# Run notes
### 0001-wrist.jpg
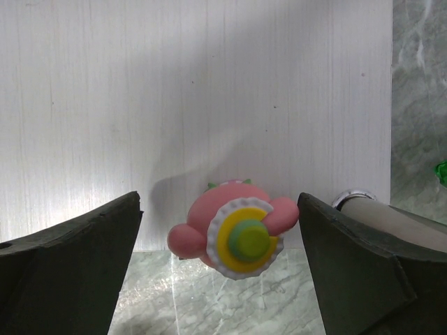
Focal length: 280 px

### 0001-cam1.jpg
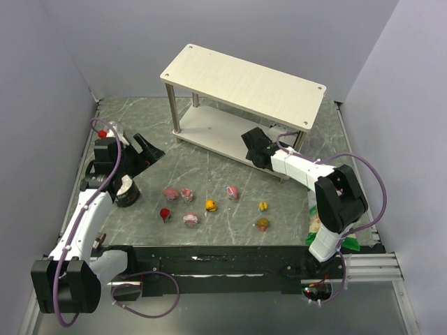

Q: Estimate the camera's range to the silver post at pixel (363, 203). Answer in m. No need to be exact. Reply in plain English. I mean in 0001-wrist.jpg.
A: It's 0.15 m away.
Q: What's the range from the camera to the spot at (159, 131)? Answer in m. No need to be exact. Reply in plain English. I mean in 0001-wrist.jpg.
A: I'd estimate 0.16 m.
